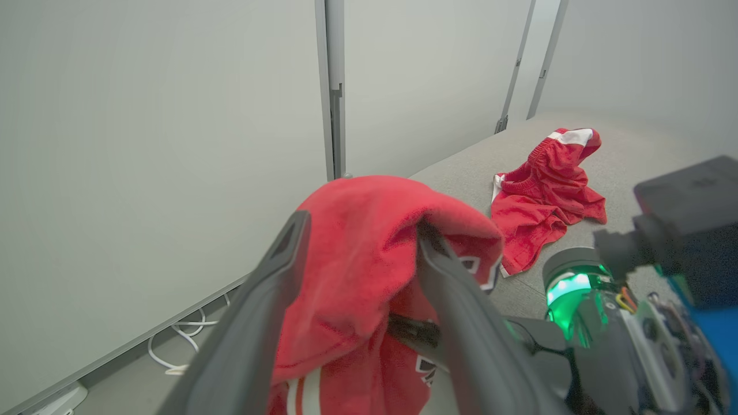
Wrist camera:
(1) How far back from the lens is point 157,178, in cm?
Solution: 50.0 centimetres
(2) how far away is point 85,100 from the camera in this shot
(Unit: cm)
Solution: 38.9 centimetres
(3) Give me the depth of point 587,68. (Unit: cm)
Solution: 111.1 centimetres
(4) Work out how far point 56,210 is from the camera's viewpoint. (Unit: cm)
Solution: 41.2 centimetres
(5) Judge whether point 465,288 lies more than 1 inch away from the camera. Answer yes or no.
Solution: Yes
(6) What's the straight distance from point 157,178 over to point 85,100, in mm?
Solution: 158 millimetres
